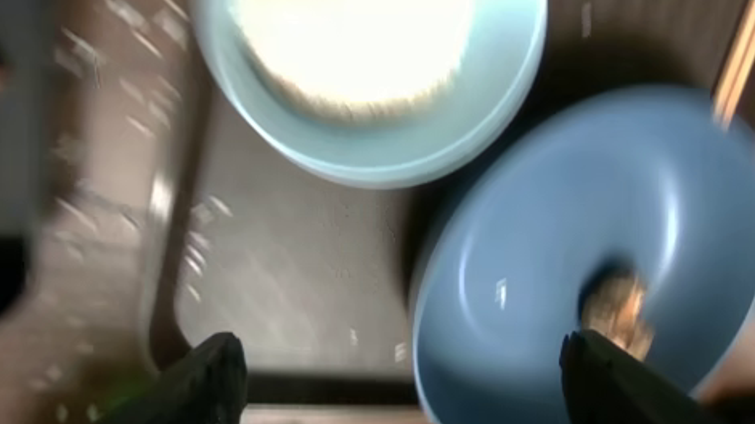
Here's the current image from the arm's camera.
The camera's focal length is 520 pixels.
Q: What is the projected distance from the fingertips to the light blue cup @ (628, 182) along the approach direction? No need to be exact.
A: 18 cm in the pointing direction.
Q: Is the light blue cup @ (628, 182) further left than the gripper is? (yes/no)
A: No.
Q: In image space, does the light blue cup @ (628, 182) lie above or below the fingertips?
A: In the image, the light blue cup @ (628, 182) is above the fingertips.
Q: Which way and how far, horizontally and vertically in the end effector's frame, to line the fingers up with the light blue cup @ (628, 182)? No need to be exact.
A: Go 12 cm right and 6 cm down.
